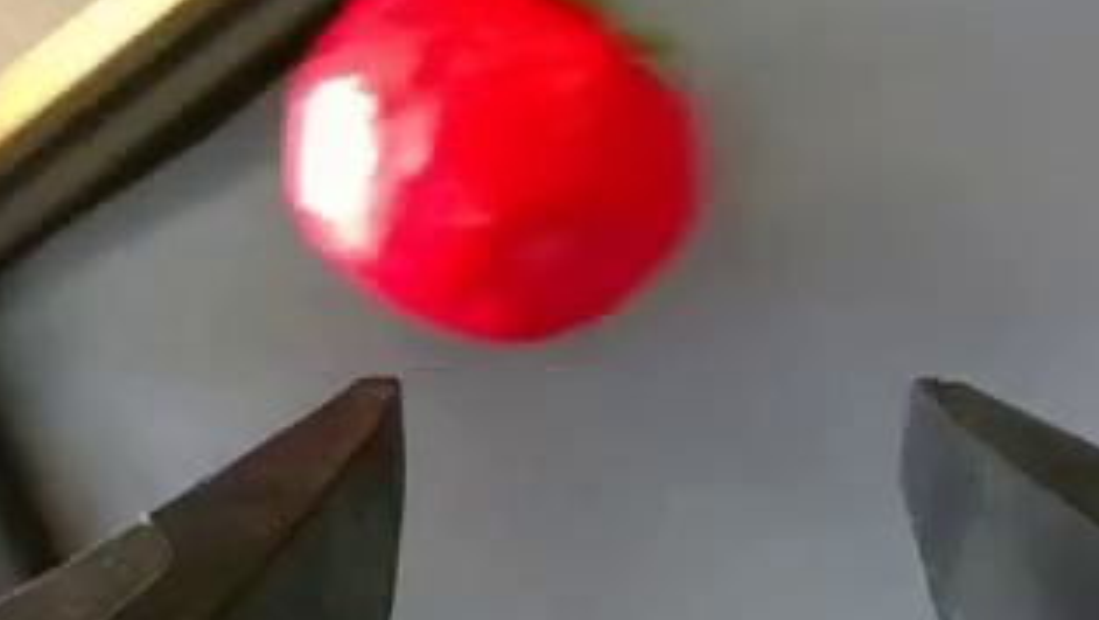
Side to side, the width of the round glossy red toy fruit is about 67 millimeters.
The z-distance from the camera to the round glossy red toy fruit is 176 millimeters.
